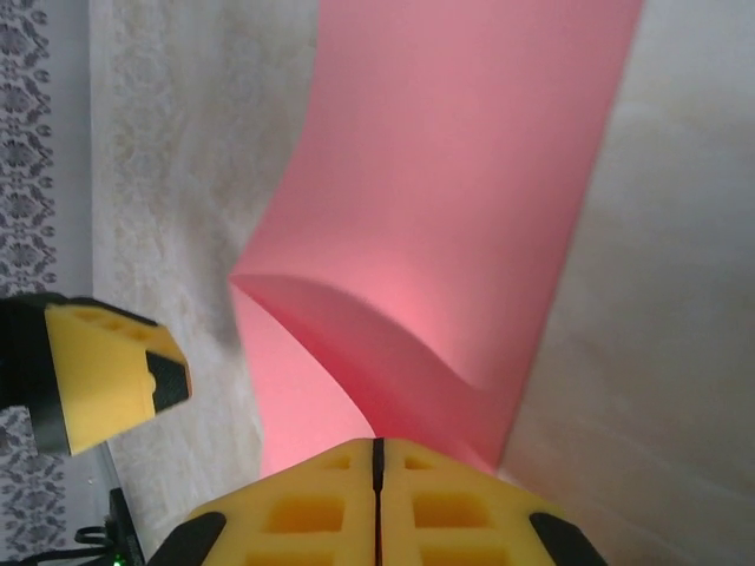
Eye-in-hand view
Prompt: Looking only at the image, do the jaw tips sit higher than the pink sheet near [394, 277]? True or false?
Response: false

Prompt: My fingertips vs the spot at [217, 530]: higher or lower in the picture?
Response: higher

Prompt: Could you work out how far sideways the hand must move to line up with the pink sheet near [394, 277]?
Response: 0.4 centimeters to the right

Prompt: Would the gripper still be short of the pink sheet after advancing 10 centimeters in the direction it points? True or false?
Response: false

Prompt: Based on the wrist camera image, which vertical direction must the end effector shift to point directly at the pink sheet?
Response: up

